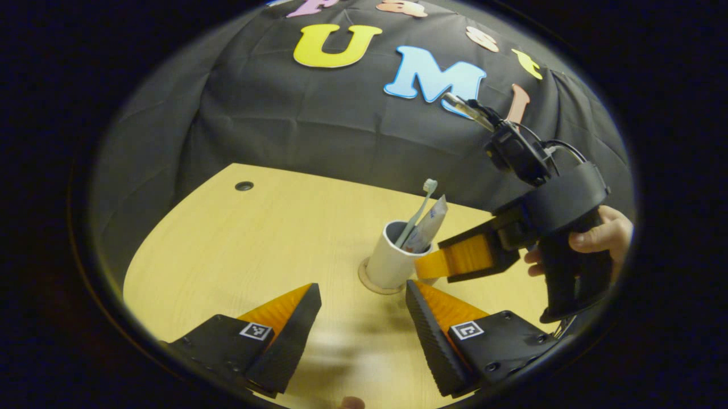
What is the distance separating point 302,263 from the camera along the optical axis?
1.014 feet

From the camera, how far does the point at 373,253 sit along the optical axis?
0.968 ft

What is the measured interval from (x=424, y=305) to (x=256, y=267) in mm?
289

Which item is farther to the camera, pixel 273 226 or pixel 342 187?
pixel 342 187

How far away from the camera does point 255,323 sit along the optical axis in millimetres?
68

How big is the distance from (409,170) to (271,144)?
629mm

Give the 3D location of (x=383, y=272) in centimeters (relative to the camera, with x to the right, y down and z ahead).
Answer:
(3.1, 11.5, 27.8)

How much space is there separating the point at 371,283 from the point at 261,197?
1.267ft

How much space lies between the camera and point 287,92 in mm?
542

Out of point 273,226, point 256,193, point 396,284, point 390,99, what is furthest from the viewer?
point 390,99

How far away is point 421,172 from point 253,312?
81.5 cm

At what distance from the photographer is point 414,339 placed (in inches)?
8.50

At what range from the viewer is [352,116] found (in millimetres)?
632

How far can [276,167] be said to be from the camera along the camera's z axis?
2.415ft

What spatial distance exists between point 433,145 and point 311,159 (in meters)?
0.533

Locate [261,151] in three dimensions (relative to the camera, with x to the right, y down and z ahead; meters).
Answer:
(-0.459, -0.299, 0.686)

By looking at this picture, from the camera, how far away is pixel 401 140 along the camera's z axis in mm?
693

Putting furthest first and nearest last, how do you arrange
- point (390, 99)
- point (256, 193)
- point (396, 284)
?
point (390, 99) > point (256, 193) > point (396, 284)

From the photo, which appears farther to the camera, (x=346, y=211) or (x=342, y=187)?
(x=342, y=187)

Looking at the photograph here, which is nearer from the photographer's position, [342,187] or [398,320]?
[398,320]

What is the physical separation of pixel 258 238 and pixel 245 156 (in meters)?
0.606

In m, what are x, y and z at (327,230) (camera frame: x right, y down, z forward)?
(-0.084, 0.053, 0.409)

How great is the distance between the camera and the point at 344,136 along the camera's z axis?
2.230ft
